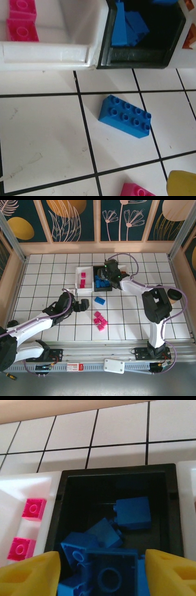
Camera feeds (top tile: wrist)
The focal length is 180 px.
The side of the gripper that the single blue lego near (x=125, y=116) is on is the right.
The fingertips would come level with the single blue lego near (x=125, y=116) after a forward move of 130 millimetres.
